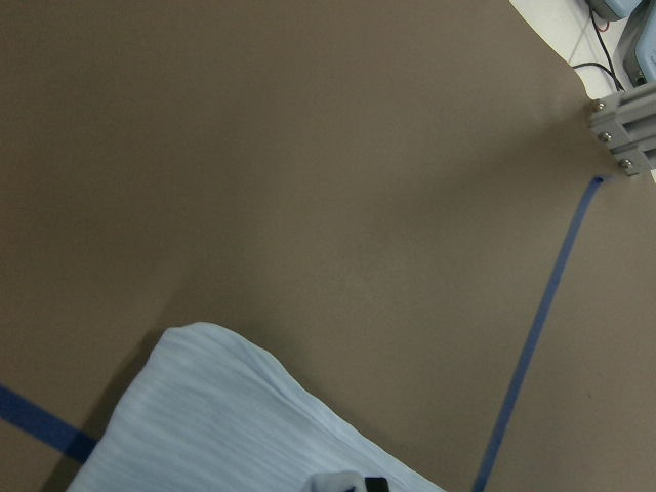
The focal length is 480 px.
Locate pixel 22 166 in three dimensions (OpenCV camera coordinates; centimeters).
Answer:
(-12.9, -3.5, 20.0)

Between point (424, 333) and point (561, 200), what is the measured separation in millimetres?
171

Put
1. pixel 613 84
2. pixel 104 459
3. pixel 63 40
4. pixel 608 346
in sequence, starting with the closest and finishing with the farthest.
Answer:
pixel 104 459 < pixel 63 40 < pixel 608 346 < pixel 613 84

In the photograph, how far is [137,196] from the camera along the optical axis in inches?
8.70

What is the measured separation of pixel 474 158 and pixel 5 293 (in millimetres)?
281

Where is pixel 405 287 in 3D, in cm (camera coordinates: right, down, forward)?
(4.6, 2.3, 28.7)

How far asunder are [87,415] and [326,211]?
151 mm

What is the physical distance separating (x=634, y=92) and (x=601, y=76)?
0.271m

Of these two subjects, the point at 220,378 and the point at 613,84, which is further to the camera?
the point at 613,84

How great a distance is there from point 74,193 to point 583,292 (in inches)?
13.84

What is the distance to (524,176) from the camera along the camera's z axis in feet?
1.156

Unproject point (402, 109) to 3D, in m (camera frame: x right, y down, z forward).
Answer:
(0.047, -0.089, 0.305)

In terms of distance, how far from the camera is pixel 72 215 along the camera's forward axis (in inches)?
8.15

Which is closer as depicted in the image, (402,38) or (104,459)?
(104,459)

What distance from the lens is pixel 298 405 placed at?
23.6cm

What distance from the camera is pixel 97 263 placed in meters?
0.209

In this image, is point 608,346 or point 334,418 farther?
point 608,346

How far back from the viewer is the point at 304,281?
0.255 meters

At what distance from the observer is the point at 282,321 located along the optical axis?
24.6 cm

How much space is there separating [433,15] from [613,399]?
0.317m

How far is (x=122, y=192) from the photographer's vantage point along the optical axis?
218 mm

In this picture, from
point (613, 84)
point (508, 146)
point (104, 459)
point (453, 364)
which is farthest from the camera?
point (613, 84)

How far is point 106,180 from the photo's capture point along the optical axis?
21.5 centimetres
